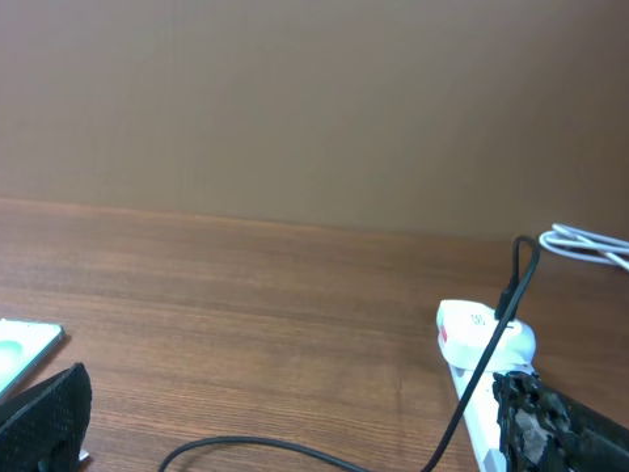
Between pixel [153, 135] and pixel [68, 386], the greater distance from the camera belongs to pixel [153, 135].
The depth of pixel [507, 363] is 34cm.
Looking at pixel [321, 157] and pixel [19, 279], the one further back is pixel [321, 157].
